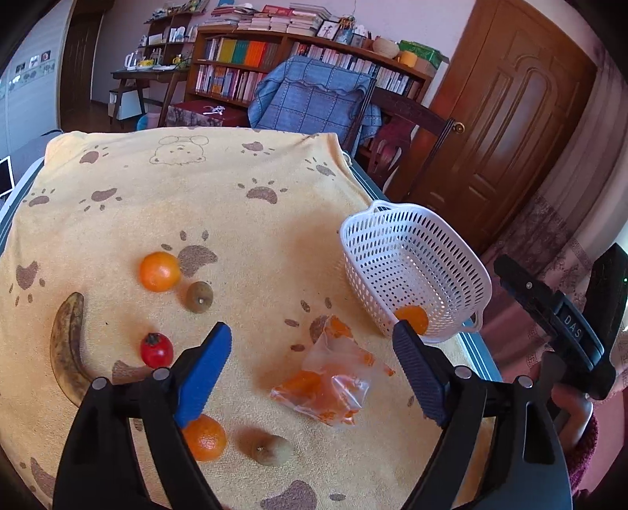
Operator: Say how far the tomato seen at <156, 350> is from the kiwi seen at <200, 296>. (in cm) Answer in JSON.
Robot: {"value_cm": 6.2}
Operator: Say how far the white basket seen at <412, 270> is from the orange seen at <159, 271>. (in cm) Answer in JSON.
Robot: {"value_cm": 31.0}
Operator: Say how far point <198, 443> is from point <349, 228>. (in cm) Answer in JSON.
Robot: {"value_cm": 24.3}
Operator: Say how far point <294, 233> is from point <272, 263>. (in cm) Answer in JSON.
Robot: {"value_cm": 6.0}
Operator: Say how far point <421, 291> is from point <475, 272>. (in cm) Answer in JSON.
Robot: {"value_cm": 7.9}
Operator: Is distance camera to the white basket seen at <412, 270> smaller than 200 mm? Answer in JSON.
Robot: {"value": false}
